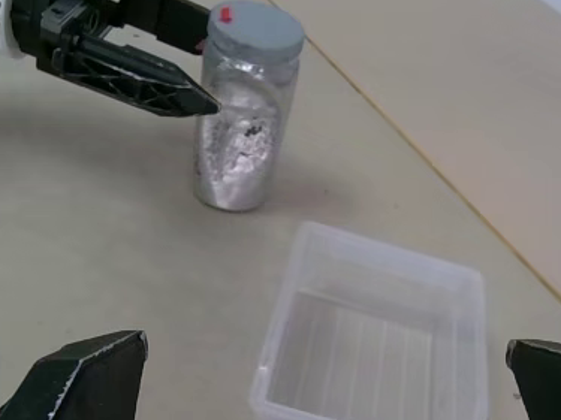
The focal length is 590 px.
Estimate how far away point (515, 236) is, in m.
0.411
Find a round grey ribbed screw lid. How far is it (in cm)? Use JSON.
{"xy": [250, 29], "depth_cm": 29.8}
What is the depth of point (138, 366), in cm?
10.2
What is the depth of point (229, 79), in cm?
30.2
